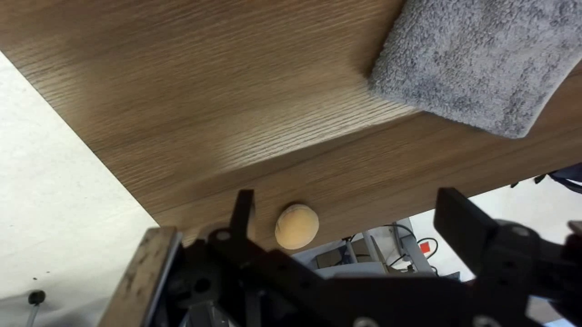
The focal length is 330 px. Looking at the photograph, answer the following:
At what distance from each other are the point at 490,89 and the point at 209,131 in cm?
24.4

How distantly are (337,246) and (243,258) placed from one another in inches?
60.03

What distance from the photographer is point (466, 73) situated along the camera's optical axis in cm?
27.4

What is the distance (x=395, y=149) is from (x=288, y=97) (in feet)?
0.424

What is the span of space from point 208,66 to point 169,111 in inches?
1.99

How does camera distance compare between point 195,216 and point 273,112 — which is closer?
point 273,112

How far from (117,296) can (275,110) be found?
0.706ft

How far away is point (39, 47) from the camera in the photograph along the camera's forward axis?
0.725 feet

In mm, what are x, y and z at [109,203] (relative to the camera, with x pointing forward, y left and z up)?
(1253, 683, -147)

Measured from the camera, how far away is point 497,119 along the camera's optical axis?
0.303 meters

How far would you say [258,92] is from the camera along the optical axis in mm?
269

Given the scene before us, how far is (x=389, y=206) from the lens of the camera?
1.288ft

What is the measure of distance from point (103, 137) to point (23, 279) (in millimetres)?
1646

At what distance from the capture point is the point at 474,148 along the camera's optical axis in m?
0.353

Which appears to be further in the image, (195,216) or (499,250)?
(195,216)

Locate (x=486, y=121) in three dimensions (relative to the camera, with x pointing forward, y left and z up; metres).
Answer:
(0.304, -0.178, 0.039)

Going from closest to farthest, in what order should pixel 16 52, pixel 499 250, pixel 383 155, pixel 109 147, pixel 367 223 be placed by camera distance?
pixel 499 250
pixel 16 52
pixel 109 147
pixel 383 155
pixel 367 223

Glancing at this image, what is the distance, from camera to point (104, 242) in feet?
4.605

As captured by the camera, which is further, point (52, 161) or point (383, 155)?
point (52, 161)

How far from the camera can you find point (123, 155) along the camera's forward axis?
28.7cm

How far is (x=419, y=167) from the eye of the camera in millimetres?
358

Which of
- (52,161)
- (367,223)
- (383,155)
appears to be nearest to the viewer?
(383,155)

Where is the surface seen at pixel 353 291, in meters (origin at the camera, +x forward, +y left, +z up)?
(0.085, -0.016, -0.033)
